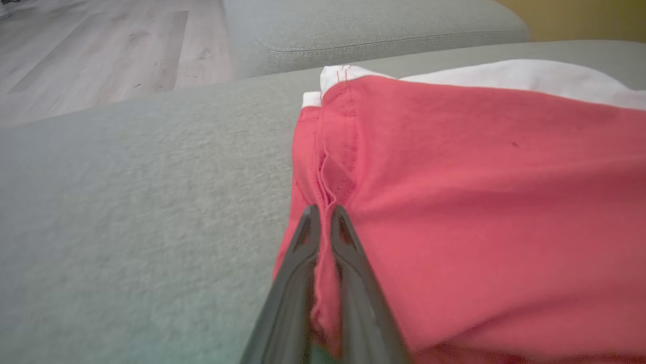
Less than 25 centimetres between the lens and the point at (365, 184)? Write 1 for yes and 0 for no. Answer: 1
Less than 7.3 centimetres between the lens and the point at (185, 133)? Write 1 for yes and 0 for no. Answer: 0
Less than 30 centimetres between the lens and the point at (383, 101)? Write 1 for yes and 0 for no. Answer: 1
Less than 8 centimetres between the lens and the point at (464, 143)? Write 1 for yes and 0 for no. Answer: 0
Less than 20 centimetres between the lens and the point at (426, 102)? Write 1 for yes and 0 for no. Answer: 1
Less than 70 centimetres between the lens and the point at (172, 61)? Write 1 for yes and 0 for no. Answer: 0
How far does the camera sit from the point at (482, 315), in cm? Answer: 7.0 centimetres
